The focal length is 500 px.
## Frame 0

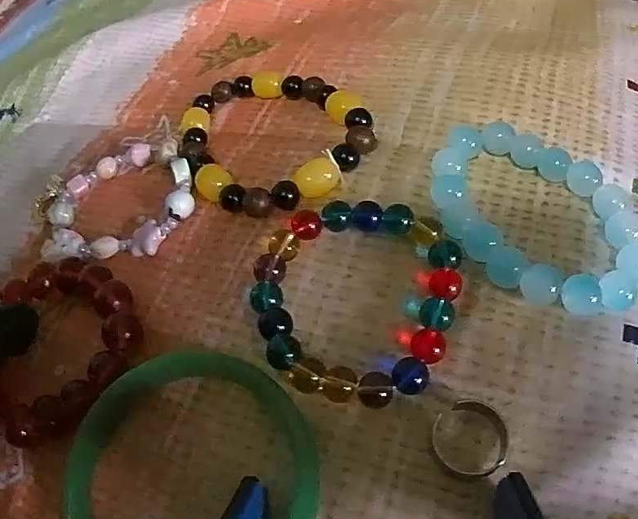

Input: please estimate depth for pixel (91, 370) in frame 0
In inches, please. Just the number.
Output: 5.5
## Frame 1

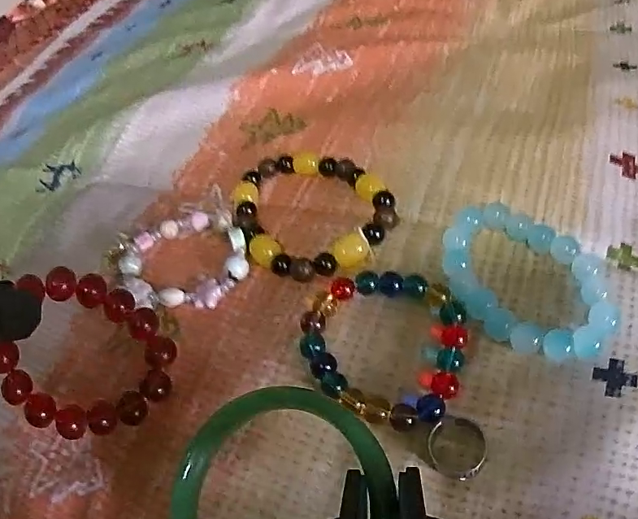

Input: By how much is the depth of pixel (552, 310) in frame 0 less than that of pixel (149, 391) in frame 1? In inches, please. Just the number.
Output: 2.1
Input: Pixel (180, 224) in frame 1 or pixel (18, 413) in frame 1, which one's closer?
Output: pixel (18, 413) in frame 1
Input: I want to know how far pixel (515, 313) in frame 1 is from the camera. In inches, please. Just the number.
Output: 6.7
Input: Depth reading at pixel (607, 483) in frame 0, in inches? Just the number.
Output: 3.8
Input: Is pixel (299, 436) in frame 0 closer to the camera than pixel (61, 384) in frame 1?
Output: Yes.
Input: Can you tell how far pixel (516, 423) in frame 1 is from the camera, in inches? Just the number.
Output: 5.8
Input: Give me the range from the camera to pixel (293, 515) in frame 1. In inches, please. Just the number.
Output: 5.7
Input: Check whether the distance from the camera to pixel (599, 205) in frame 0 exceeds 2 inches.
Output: Yes.
